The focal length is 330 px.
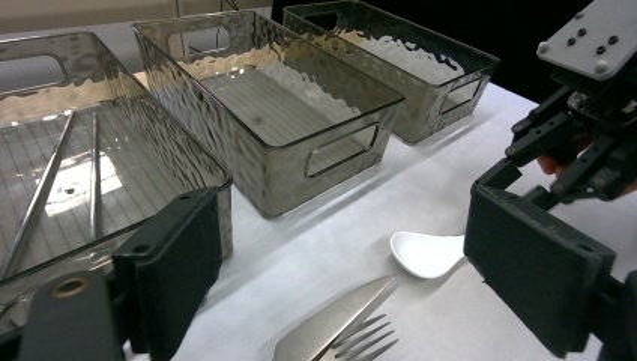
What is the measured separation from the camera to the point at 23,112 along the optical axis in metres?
0.318

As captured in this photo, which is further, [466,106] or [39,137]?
[466,106]

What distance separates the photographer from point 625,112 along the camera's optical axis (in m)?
0.207

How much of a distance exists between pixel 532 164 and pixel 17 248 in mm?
490

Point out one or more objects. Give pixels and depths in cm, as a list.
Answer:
- metal fork (368, 342): 20.9 cm

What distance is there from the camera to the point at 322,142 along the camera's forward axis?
250mm

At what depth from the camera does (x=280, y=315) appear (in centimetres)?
21.5

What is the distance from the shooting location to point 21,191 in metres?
0.259

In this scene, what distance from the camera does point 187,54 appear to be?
0.405m

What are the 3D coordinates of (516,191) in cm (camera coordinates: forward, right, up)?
(34.1, 20.8, -1.1)

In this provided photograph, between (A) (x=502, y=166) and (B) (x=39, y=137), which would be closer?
(A) (x=502, y=166)

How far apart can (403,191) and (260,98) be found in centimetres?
21.4

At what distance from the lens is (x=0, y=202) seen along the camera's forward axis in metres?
0.249

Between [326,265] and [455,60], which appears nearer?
[326,265]

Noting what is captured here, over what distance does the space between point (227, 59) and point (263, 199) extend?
27.2cm

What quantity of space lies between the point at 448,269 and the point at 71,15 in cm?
152.7

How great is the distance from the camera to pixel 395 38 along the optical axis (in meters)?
0.506

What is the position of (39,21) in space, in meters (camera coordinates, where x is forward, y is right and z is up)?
(1.142, -0.982, 0.561)
